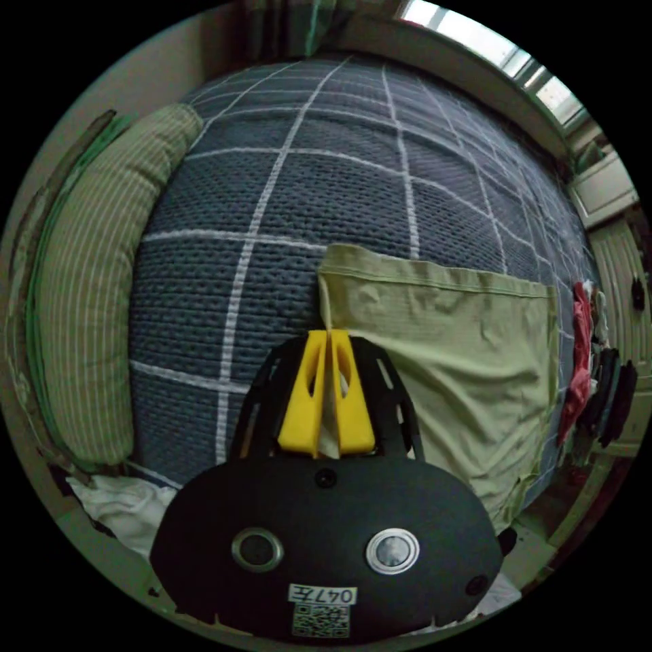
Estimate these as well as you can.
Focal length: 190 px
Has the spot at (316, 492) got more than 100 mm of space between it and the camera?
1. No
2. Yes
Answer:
1.
